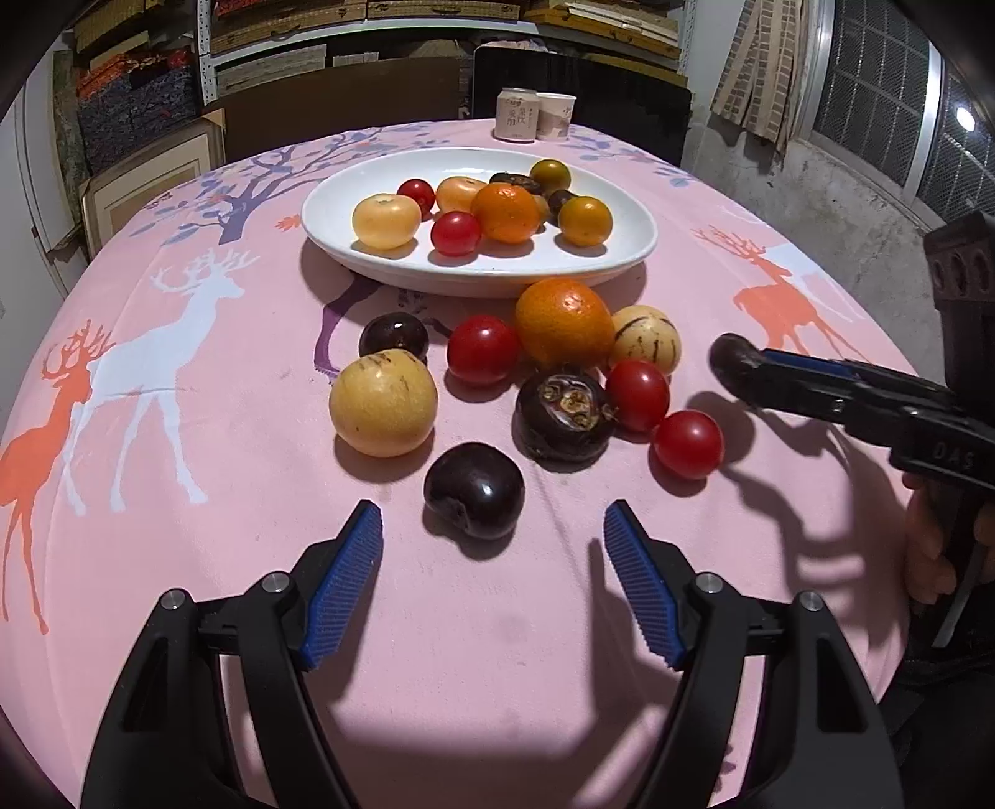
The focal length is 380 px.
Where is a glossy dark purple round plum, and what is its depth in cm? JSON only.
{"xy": [564, 419], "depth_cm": 14.1}
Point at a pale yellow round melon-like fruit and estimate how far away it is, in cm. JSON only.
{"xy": [385, 400], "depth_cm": 12.4}
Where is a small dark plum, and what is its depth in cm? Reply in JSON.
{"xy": [474, 487], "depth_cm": 11.4}
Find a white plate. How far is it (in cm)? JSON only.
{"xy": [364, 178], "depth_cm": 27.6}
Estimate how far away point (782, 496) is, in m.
0.144
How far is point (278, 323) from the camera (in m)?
0.192
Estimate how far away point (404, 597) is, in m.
0.114
